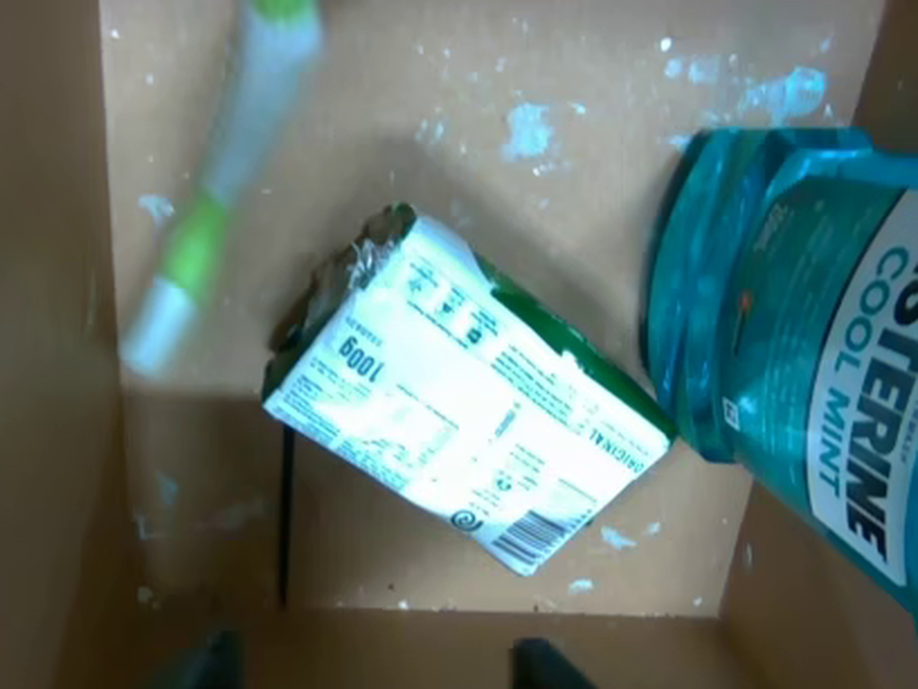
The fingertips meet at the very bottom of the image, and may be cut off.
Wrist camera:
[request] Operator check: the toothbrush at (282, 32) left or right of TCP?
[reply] Pretty sure it's left.
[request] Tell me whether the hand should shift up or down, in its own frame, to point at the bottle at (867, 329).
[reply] In the tool frame, the vertical direction toward the bottle at (867, 329) is up.
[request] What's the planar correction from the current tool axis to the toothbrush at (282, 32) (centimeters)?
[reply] Move 2.0 centimeters to the left and 7.6 centimeters up.
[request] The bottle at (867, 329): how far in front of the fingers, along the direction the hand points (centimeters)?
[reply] Approximately 3.6 centimeters.
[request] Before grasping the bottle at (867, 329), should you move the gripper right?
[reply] yes
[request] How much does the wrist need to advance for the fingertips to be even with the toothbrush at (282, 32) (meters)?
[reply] Still 0.117 meters.
